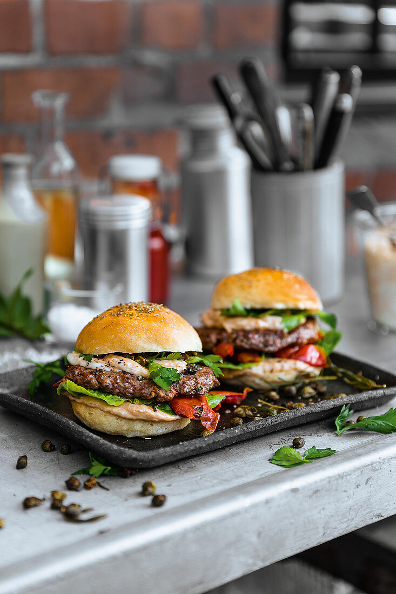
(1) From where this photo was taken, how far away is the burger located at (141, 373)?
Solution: It's about 82.0 cm away.
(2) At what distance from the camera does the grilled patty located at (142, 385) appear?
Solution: 81.4 cm.
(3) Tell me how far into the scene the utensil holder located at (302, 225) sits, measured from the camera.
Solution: 110.0 cm from the camera.
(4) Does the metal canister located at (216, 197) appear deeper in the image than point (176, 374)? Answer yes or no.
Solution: yes
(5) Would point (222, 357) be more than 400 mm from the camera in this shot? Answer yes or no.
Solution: yes
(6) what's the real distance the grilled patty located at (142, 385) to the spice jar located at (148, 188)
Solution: Estimated: 34.5 cm.
